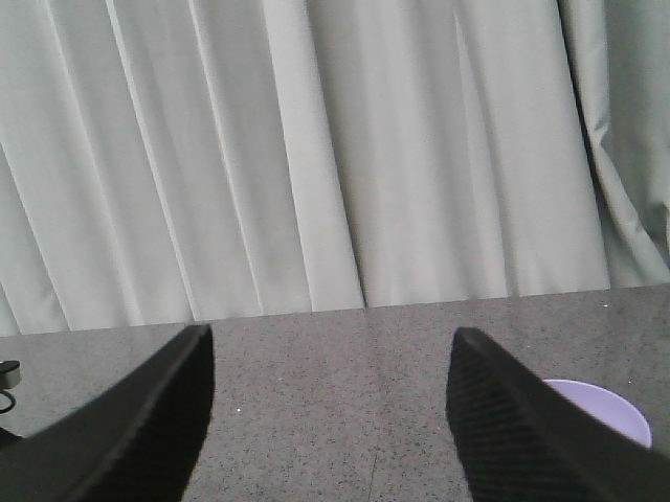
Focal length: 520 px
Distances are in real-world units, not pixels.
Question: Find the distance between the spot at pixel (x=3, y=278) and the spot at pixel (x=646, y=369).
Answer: 108.5 cm.

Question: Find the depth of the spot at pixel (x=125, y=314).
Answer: 100.7 cm.

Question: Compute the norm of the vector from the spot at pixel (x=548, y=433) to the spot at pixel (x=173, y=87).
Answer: 83.7 cm.

